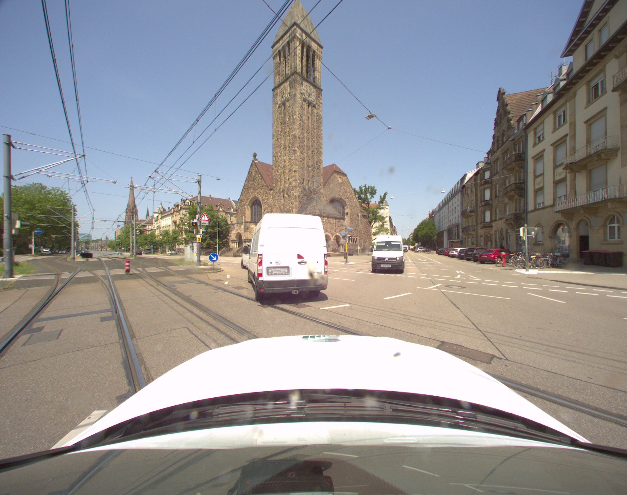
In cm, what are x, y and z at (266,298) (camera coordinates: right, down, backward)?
(-145, 144, -656)

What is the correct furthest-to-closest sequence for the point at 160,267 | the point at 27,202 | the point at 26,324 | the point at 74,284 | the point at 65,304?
1. the point at 27,202
2. the point at 160,267
3. the point at 74,284
4. the point at 65,304
5. the point at 26,324

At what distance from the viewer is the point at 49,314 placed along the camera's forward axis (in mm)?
5607

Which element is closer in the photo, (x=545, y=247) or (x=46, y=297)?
(x=46, y=297)

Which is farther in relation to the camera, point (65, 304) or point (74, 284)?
point (74, 284)

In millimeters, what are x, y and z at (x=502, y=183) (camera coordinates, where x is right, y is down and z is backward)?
(27239, -9149, -34638)

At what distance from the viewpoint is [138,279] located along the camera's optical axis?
1201 centimetres

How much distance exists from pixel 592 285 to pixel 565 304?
252 inches

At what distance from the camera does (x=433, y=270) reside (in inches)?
637

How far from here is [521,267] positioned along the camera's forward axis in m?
18.1

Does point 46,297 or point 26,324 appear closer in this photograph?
point 26,324

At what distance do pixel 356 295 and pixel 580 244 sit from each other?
24.5m

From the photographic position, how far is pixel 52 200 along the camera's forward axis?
224 ft

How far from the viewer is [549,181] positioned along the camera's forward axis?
77.5 feet

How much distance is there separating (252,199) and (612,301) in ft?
171

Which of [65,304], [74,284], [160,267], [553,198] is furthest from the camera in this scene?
[553,198]

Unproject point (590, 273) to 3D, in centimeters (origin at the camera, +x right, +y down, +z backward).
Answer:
(1556, 155, -1340)

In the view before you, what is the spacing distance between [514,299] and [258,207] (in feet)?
160

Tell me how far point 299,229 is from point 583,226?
2654 centimetres

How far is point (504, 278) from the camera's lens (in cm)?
1267

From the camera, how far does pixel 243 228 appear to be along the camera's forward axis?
43416 millimetres

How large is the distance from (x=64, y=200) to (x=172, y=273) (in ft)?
300

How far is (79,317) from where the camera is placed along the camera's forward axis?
5348 mm
